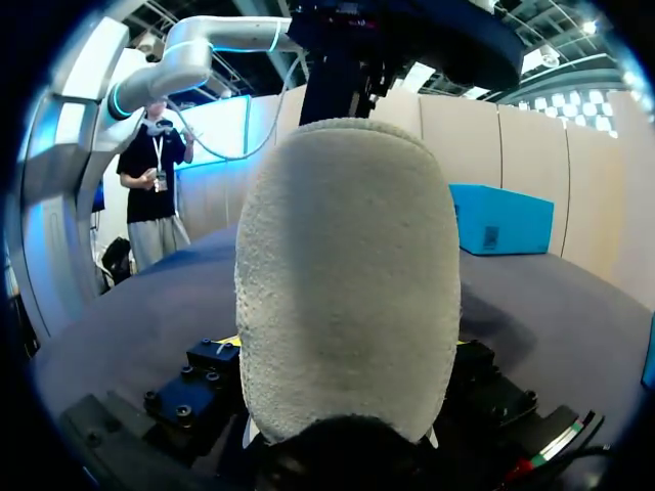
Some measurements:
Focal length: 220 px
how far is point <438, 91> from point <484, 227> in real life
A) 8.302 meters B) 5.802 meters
B
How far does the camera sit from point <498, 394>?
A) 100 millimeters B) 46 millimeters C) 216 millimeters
B
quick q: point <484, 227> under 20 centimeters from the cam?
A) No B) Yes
A
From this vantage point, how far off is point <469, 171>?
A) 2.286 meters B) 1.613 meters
B
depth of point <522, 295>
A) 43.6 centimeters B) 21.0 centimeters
B
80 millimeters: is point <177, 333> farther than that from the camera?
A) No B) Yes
B
